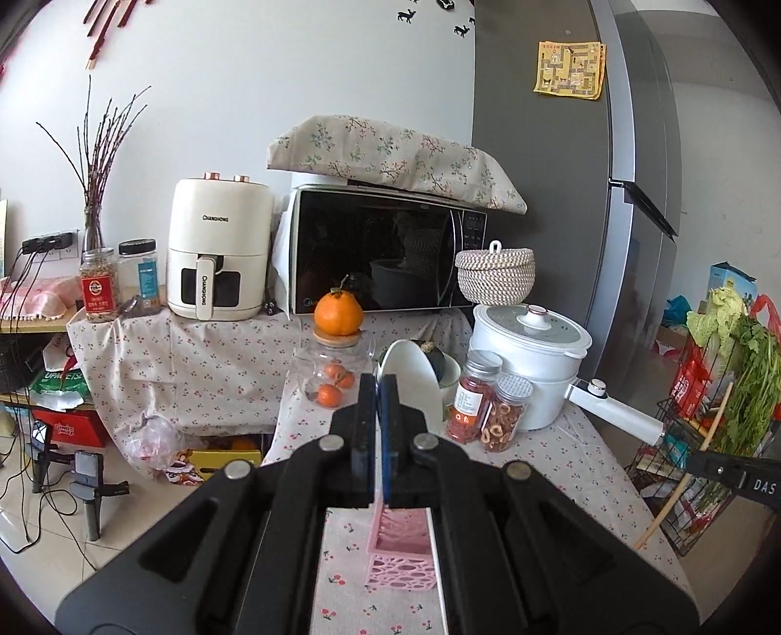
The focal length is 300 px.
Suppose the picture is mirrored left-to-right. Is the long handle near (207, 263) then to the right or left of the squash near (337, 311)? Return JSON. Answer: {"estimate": "right"}
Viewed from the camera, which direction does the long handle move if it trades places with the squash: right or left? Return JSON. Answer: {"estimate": "right"}
